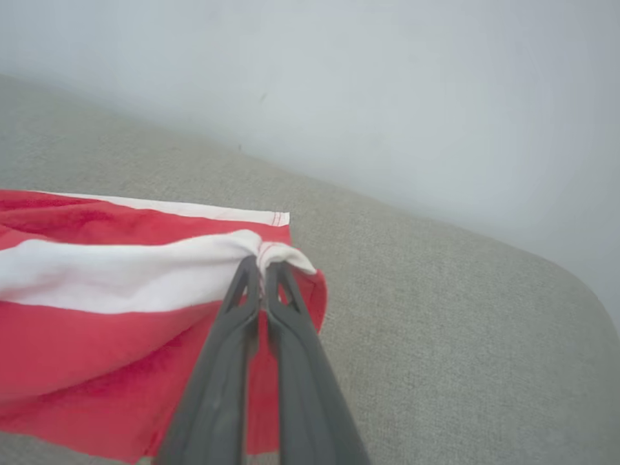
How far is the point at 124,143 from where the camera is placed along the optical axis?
1.165ft

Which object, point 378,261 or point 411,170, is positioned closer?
point 378,261

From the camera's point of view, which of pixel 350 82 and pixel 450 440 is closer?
pixel 450 440

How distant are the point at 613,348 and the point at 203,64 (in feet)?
2.085

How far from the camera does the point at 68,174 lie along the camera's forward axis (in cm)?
29.7

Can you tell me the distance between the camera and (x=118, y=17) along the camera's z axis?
0.471m

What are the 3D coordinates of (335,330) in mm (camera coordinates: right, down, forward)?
(21, 81, 257)

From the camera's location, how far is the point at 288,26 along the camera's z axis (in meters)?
0.434

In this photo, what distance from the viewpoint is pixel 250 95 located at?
50.7cm

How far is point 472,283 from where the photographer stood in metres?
0.341

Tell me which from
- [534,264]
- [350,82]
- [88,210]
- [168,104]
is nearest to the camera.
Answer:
[88,210]

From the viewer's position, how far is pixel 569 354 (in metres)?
0.314

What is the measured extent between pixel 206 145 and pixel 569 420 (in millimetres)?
454

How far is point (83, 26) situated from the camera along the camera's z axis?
1.608 feet

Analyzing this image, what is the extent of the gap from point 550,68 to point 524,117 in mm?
58

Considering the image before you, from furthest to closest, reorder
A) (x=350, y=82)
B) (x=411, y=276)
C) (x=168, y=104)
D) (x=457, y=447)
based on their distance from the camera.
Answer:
(x=168, y=104), (x=350, y=82), (x=411, y=276), (x=457, y=447)

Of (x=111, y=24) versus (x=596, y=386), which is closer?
(x=596, y=386)

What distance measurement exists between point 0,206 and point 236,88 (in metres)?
0.363

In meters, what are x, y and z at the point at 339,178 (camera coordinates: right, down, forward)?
(0.049, -0.092, 0.561)

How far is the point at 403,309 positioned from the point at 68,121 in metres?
0.429

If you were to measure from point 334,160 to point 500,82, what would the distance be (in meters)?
0.236

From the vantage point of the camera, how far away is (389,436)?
0.214m

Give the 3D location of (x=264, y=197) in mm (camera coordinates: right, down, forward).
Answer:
(-51, -39, 352)
